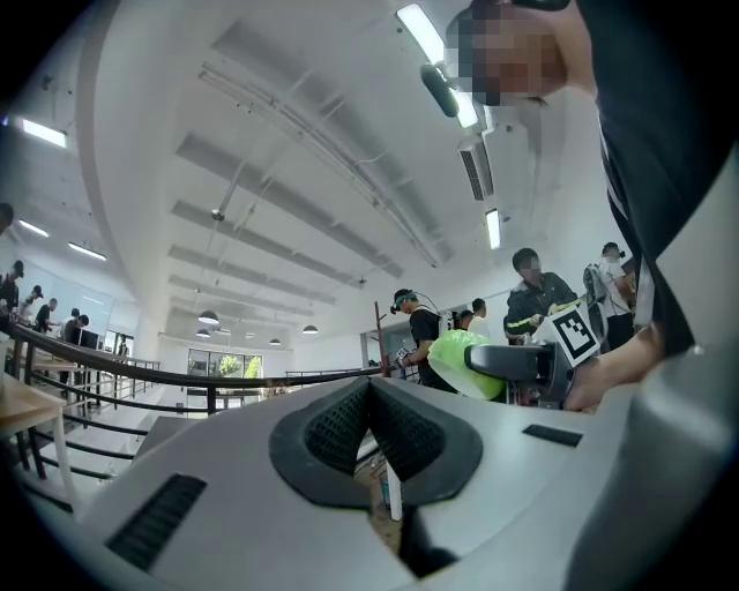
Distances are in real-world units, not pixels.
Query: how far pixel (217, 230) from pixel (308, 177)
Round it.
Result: ~226 cm
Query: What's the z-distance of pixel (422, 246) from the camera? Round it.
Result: Its depth is about 368 cm.
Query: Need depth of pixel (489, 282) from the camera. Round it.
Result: It's 383 cm away.
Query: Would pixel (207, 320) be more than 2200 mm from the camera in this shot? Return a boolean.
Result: true
